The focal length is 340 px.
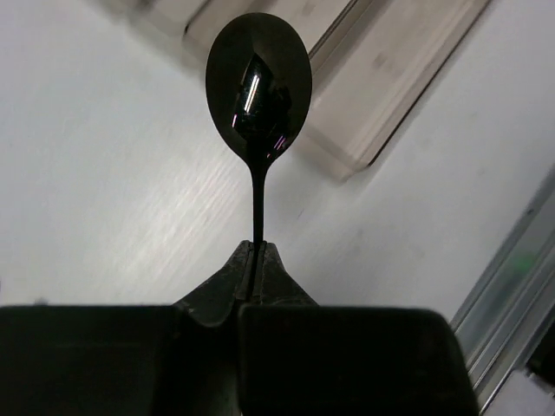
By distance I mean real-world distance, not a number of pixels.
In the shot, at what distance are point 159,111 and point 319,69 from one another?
0.453 ft

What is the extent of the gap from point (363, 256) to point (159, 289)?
6.56 inches

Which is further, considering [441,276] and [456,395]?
[441,276]

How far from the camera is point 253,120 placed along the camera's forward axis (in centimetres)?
12.3

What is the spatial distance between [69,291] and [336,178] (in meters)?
0.231

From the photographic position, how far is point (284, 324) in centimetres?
3.3

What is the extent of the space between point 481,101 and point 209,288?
31.0cm

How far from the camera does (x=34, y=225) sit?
267 mm

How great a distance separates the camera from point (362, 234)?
28.2 cm

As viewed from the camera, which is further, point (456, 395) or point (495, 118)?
point (495, 118)

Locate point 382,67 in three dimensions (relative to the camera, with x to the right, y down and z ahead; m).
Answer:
(0.096, -0.124, 0.291)

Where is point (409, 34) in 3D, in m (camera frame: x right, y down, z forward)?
(0.121, -0.155, 0.295)

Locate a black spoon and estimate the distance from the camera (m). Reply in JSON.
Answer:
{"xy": [258, 74], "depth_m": 0.118}

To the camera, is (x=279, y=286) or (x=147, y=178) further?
(x=147, y=178)

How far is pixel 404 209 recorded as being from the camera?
285mm

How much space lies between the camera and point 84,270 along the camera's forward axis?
10.51 inches

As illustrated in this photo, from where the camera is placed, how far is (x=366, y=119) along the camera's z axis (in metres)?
0.287

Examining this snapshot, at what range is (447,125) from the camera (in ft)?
0.960
